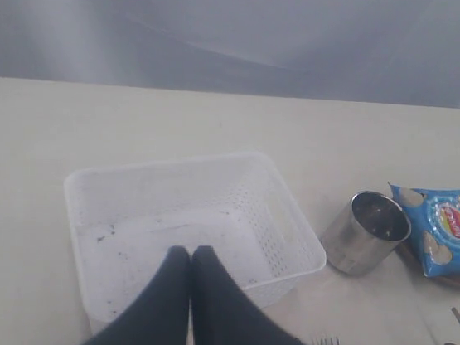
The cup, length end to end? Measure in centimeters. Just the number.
10.1
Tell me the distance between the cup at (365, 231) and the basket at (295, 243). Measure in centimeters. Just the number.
7.4
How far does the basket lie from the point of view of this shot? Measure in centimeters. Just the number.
42.4
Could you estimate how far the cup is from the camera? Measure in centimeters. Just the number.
42.9
